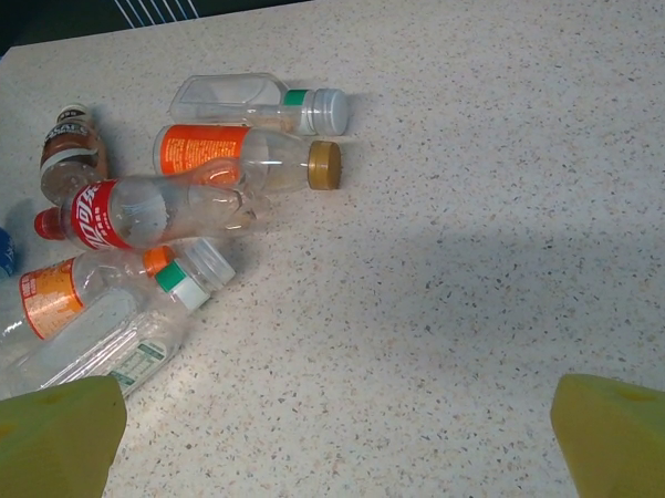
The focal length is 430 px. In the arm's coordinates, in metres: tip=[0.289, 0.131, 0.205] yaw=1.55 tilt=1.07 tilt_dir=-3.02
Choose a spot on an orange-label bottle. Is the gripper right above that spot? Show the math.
Orange-label bottle: at (52, 301)
Where the gripper would land: (420, 476)
Error right in the image ≈ -0.258 m
Error up in the image ≈ 0.119 m
Image right, in the arm's axes = (cos(yaw), sin(yaw)) = (cos(1.55), sin(1.55)) = (0.021, 1.000)
Image up, in the arm's axes = (-sin(yaw), cos(yaw)) = (-1.000, 0.021)
Move = error right · image right + error up · image up = -0.258 · (0.021, 1.000) + 0.119 · (-1.000, 0.021) = (-0.124, -0.256) m
Goal = tip + move = (0.289, 0.131) + (-0.124, -0.256) = (0.165, -0.125) m
Distance to move = √((-0.124)² + (-0.256)²) = 0.284 m
Lined up (within 0.02 m)? 0.284 ≥ 0.02, so no
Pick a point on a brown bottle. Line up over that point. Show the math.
Brown bottle: at (74, 157)
Where the gripper would land: (420, 476)
Error right in the image ≈ -0.279 m
Error up in the image ≈ 0.260 m
Image right, in the arm's axes = (cos(yaw), sin(yaw)) = (cos(1.55), sin(1.55)) = (0.021, 1.000)
Image up, in the arm's axes = (-sin(yaw), cos(yaw)) = (-1.000, 0.021)
Move = error right · image right + error up · image up = -0.279 · (0.021, 1.000) + 0.260 · (-1.000, 0.021) = (-0.266, -0.274) m
Goal = tip + move = (0.289, 0.131) + (-0.266, -0.274) = (0.023, -0.143) m
Distance to move = √((-0.266)² + (-0.274)²) = 0.382 m
Lined up before the move (within 0.02 m)? 0.382 ≥ 0.02, so no
